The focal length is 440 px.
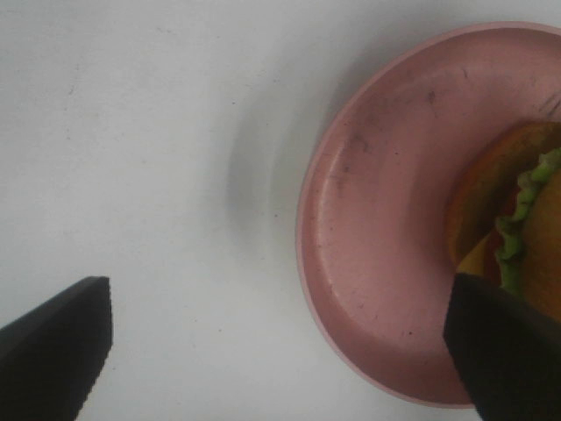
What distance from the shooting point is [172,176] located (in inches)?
9.18

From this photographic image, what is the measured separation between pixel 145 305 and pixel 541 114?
24.0 cm

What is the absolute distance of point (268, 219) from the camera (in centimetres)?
24.6

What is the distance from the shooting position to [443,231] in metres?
0.254

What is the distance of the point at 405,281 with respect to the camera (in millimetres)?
257

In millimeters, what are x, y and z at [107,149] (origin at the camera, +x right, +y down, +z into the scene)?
(-89, -23, 225)

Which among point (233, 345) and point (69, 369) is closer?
point (69, 369)

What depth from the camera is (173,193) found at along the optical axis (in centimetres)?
23.5

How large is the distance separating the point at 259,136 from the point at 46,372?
16.6 centimetres

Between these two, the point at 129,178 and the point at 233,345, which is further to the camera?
the point at 233,345

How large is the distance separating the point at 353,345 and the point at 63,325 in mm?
188

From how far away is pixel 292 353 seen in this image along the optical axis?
26.4 centimetres

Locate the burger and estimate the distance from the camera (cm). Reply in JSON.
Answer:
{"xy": [526, 220], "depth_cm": 18.8}

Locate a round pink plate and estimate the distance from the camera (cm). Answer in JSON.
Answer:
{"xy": [377, 238], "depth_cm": 25.2}

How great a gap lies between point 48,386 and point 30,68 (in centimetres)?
17.5

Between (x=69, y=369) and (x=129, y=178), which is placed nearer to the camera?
(x=69, y=369)

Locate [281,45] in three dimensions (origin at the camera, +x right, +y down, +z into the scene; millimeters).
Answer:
(1, -77, 229)

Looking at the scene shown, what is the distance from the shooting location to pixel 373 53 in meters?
0.237

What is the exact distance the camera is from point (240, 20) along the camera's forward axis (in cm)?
22.3
